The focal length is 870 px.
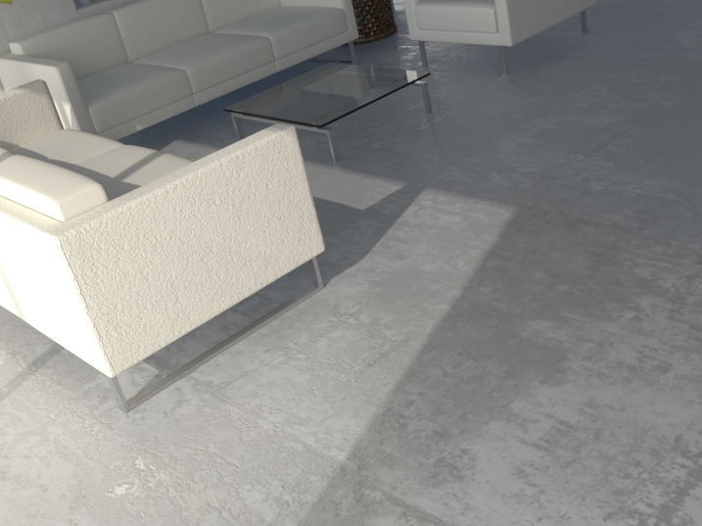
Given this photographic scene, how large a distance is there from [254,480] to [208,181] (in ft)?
2.77

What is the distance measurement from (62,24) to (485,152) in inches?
101

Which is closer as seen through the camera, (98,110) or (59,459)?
(59,459)

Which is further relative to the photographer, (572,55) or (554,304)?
(572,55)

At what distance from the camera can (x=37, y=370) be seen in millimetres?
2859

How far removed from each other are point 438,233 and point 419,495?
1306 mm

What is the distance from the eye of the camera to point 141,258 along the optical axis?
2394 millimetres

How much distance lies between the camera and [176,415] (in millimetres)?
2471

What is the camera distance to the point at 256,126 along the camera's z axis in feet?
15.3

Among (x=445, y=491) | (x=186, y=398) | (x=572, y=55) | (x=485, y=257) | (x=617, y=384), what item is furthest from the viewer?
(x=572, y=55)

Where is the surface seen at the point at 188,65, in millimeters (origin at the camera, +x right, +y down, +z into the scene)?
(-861, -1050, 4629)

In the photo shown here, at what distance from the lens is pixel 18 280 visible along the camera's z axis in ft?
8.72

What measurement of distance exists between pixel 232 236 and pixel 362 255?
649 mm

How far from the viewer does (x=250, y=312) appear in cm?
290

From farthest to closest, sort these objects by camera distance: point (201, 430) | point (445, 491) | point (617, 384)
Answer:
1. point (201, 430)
2. point (617, 384)
3. point (445, 491)

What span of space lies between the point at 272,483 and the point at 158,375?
699 millimetres

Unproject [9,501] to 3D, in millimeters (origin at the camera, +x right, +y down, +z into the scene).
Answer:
(-879, 612, 2298)

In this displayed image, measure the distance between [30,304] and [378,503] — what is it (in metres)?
1.31

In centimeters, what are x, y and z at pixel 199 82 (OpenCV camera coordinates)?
(-81, -96, 464)

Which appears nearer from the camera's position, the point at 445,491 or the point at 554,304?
the point at 445,491

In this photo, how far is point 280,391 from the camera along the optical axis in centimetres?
247

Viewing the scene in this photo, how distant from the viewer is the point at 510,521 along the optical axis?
1.86m

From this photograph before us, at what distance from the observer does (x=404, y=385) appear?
93.1 inches
